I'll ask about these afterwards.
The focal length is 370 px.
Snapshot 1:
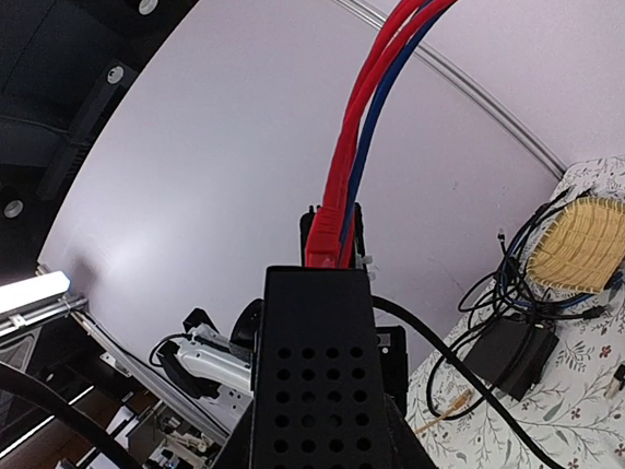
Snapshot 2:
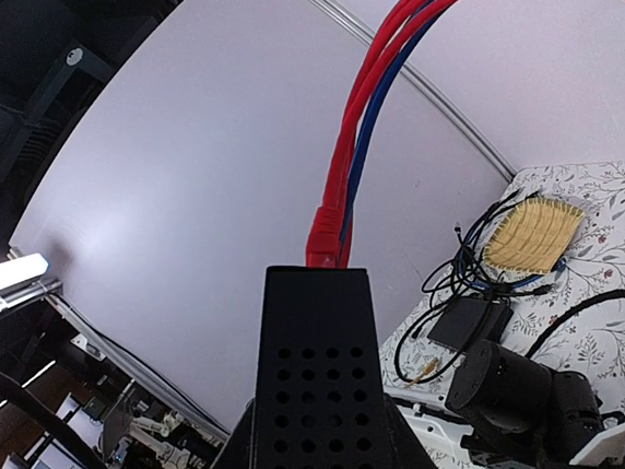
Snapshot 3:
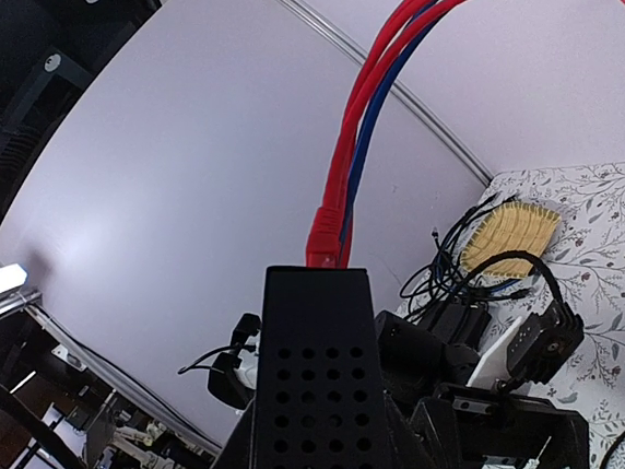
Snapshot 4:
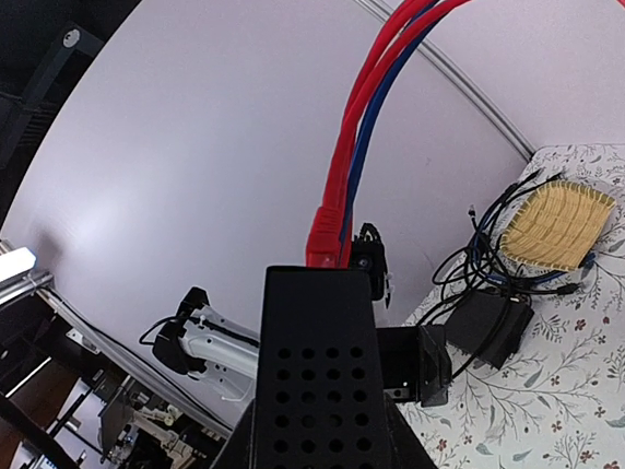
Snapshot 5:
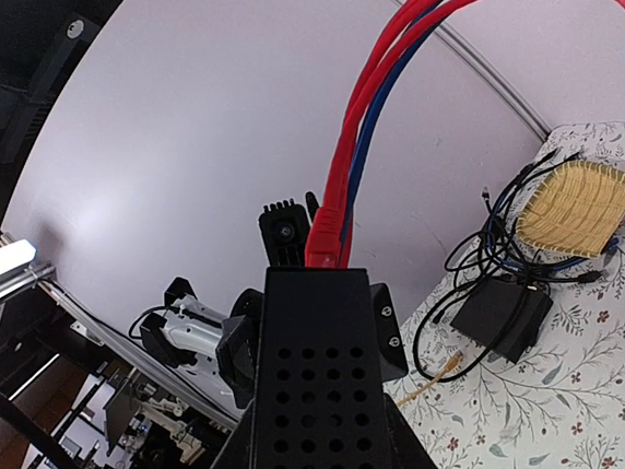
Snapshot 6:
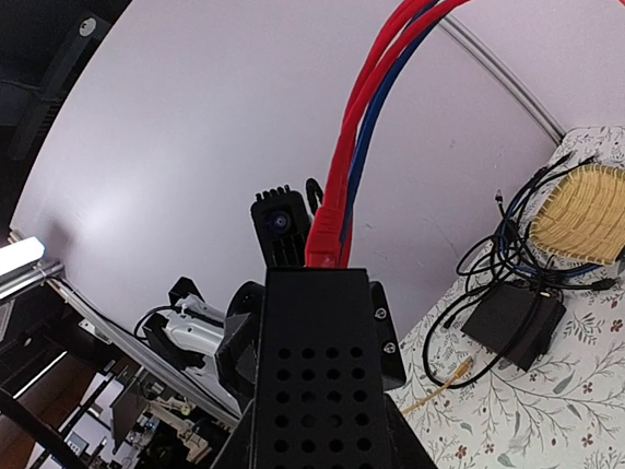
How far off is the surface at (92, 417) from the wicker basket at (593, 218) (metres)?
The distance is about 4.688 m.
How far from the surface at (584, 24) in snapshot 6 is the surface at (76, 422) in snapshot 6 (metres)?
I'd say 4.668 m.
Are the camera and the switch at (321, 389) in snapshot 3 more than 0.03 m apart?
Yes
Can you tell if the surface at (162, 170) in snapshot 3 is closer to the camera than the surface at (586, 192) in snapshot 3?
No
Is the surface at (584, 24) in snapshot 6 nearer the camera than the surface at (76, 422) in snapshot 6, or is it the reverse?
It's the surface at (584, 24) in snapshot 6.
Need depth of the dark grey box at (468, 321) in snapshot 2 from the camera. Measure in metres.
Looks like 0.600 m.
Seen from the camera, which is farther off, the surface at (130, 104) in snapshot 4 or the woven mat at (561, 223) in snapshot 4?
The surface at (130, 104) in snapshot 4, by depth.
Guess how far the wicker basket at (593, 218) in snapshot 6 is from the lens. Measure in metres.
It's about 0.444 m away.
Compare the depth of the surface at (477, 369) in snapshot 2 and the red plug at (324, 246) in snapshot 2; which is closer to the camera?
Closer: the red plug at (324, 246) in snapshot 2
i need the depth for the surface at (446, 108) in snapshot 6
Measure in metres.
That's 0.709 m.
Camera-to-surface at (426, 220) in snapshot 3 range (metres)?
I'd say 0.909 m.
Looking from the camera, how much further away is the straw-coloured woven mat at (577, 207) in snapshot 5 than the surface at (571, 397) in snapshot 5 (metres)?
By about 0.164 m.
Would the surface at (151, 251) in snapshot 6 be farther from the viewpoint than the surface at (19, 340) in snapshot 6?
No
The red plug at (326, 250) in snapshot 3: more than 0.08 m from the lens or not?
Yes
